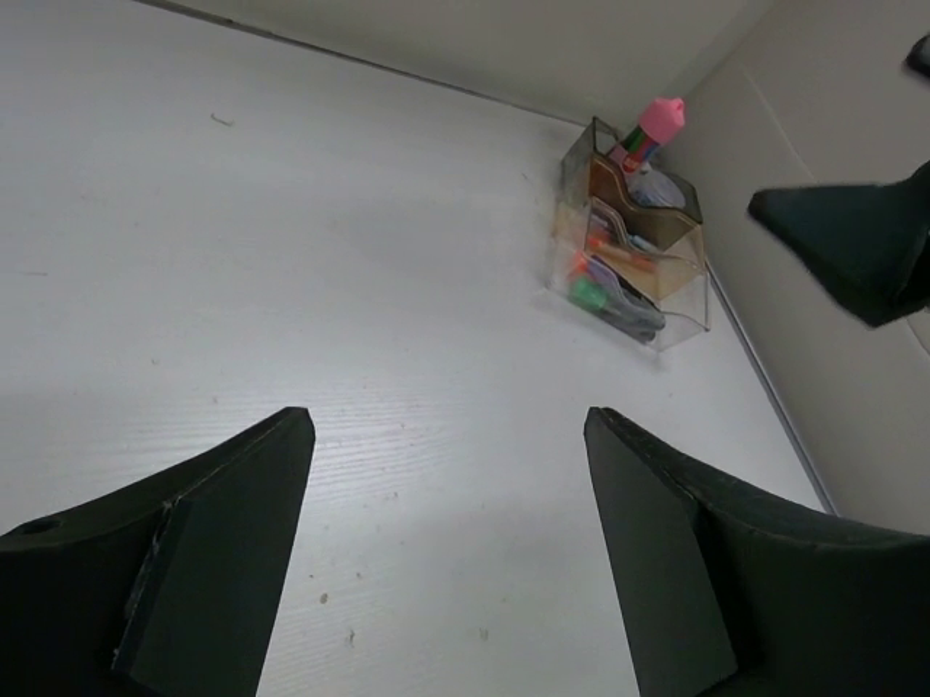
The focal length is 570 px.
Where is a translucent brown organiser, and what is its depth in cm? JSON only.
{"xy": [628, 262], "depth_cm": 63.1}
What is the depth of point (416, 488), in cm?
38.8
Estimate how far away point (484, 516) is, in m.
0.405
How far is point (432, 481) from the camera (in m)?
0.397
